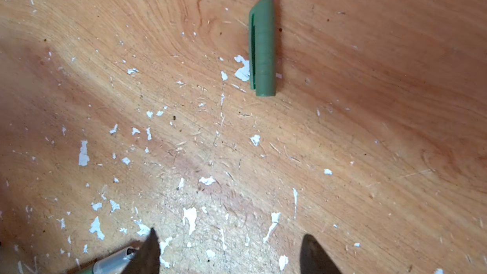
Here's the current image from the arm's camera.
Centering the tool tip on the green pen at (104, 267) calls for a sideways translation of 94 mm to the left.
Depth-wise, along the approach, the green pen at (104, 267) lies in front of the fingers by 64 mm.
Measured in the wrist cam image, the green pen at (104, 267)'s vertical distance from the end effector's aim line is 109 mm down.
